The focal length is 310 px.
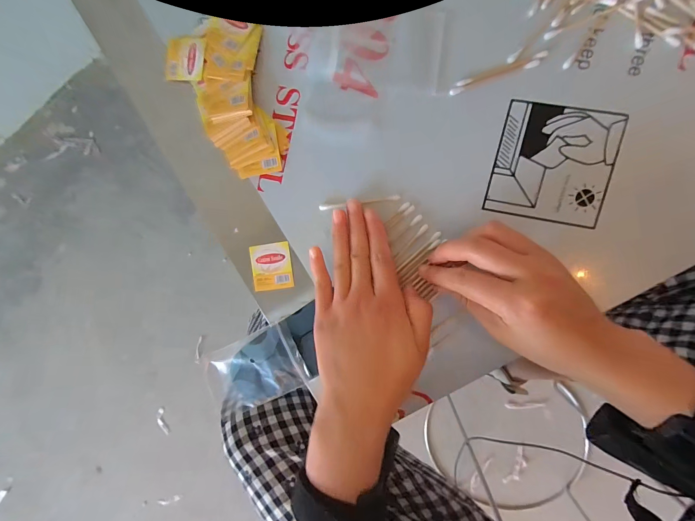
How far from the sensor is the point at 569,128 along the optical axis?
0.248m

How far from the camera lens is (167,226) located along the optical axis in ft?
2.774

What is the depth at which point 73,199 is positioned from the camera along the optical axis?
0.806 metres

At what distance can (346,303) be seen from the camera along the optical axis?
250 millimetres

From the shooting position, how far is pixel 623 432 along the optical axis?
22.4 centimetres

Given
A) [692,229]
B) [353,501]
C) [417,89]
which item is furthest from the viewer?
[692,229]

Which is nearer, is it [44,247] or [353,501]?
[353,501]

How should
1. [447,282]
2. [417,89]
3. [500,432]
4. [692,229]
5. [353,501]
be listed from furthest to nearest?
1. [500,432]
2. [692,229]
3. [417,89]
4. [447,282]
5. [353,501]

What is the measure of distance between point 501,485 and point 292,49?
0.927 metres

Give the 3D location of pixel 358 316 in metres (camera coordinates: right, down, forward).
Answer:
(0.009, 0.044, 0.240)

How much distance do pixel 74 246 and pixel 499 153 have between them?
102.3cm

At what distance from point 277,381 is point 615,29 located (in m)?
0.406

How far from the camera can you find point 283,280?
28.8 cm

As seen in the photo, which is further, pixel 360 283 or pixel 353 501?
pixel 360 283

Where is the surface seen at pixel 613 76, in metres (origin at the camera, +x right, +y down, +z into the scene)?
(0.210, -0.145, 0.242)

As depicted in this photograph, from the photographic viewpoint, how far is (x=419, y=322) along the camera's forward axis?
23.5 cm

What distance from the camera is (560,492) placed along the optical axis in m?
0.685

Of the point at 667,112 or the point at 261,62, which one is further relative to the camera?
the point at 667,112

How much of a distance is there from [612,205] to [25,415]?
1.637 m

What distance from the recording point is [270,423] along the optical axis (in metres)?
0.294

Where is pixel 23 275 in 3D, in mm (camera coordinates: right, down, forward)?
(-891, 41, 844)

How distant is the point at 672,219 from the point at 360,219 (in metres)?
0.397

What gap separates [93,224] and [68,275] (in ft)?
0.565
